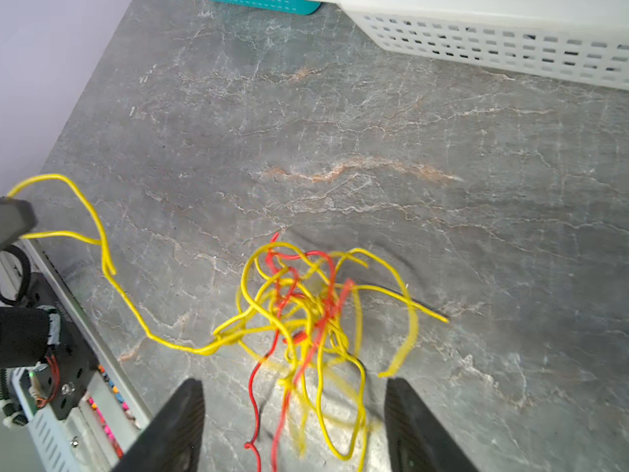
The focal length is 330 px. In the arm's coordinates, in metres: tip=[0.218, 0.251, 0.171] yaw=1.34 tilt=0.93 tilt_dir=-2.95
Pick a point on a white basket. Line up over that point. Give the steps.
White basket: pixel (623, 34)
Where the gripper would land: (401, 360)
Error right in the image ≈ 0.119 m
Error up in the image ≈ 0.120 m
Image right, in the arm's axes = (cos(yaw), sin(yaw)) = (cos(1.34), sin(1.34)) = (0.229, 0.973)
Image up, in the arm's axes = (-sin(yaw), cos(yaw)) = (-0.973, 0.229)
Move = error right × image right + error up × image up = 0.119 × (0.229, 0.973) + 0.120 × (-0.973, 0.229) = (-0.090, 0.143) m
New position = tip + move = (0.218, 0.251) + (-0.090, 0.143) = (0.128, 0.394) m
Length of the move = √((-0.090)² + 0.143²) = 0.169 m
Lined up already (within 0.02 m)? 0.169 ≥ 0.02, so no
